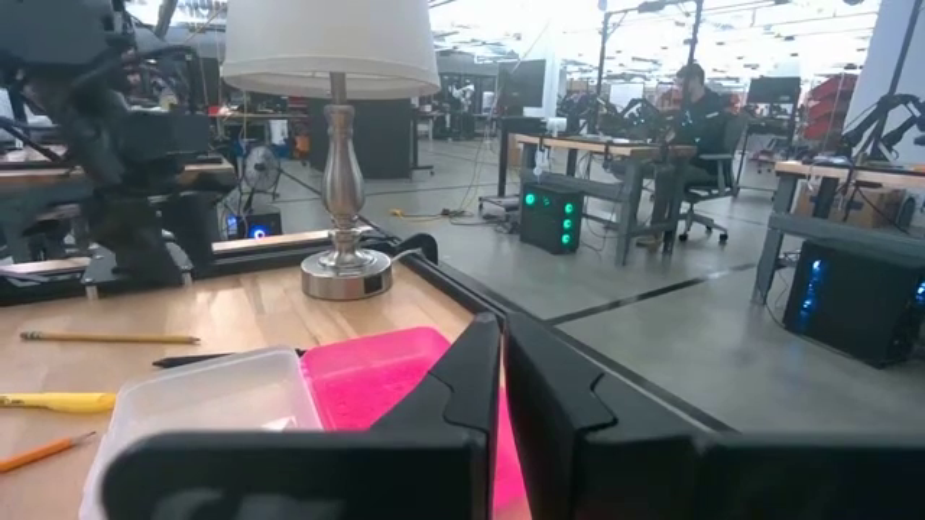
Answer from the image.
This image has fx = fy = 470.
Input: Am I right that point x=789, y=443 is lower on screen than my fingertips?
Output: Yes.
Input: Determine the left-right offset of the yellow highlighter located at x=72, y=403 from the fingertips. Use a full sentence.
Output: For the fingers to line up with the yellow highlighter located at x=72, y=403, the hand should shift 33.2 centimetres to the left.
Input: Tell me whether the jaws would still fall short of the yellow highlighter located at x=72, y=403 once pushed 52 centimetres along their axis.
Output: no
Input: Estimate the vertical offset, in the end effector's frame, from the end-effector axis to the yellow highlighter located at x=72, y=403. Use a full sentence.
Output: Measured in the wrist cam image, the yellow highlighter located at x=72, y=403's vertical distance from the end effector's aim line is 19.1 centimetres down.
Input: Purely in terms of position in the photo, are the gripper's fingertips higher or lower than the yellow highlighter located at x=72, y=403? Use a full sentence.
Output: The gripper's fingertips are higher in the photo.
